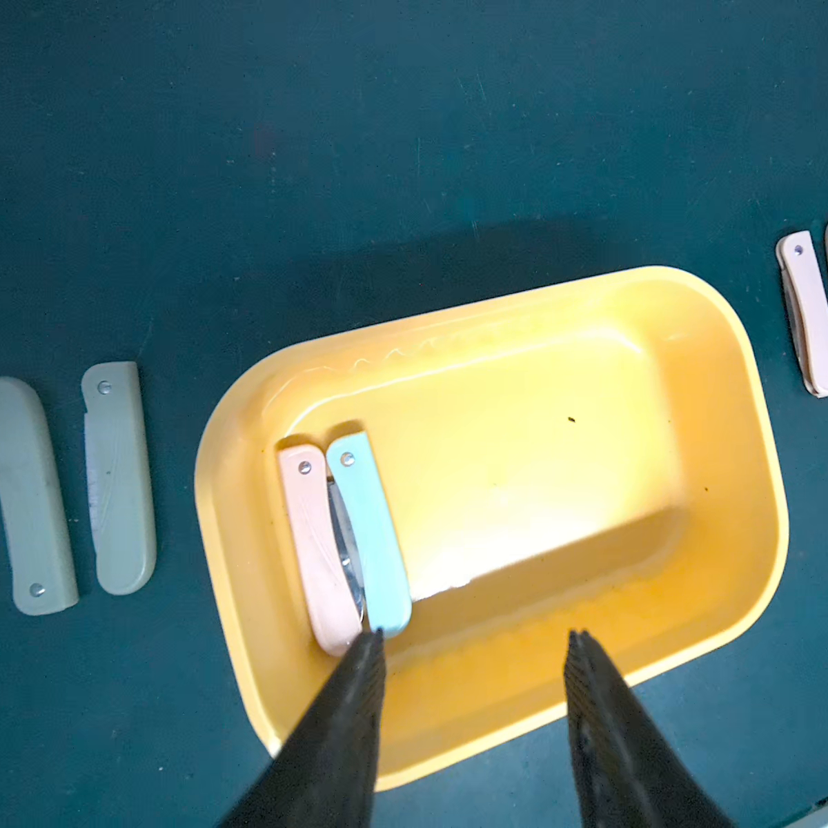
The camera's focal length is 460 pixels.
Need the left-right offset of the pink knife seen at (317, 546) wrt the fingertips. Answer in a sentence.
Answer:
Taken left-right from the claw, the pink knife seen at (317, 546) is located 78mm left.
Need the left-right offset of the blue knife seen at (369, 537) wrt the fingertips. Answer in a sentence.
Answer:
Taken left-right from the claw, the blue knife seen at (369, 537) is located 54mm left.
Still short of the pink knife seen at (317, 546) after the jaws advance 46mm straight ahead?
Answer:
yes
Along the gripper's forward direction, how far do the fingertips have left to the blue knife seen at (369, 537)? Answer in a sentence.
Answer:
Counting only the direction the gripper points, the blue knife seen at (369, 537) is ahead of the jaw tips by 114mm.
